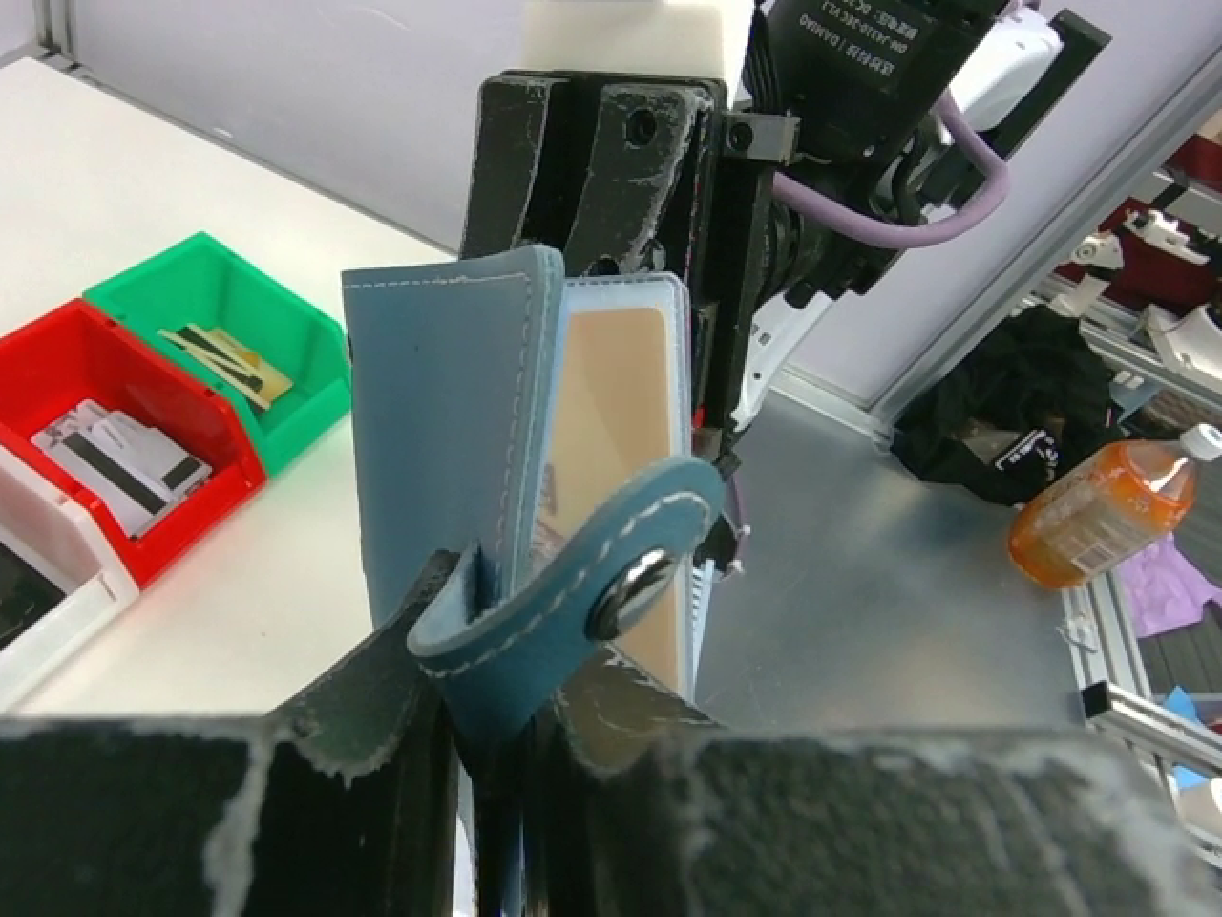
### Which way should the red plastic bin at [73, 358] be pushed to move it toward the middle of the photo, left or right?
Right

### If something struck the green plastic bin at [197, 285] on its right as seen in the photo, would the green plastic bin at [197, 285] move toward the edge or the middle of the frame?
The edge

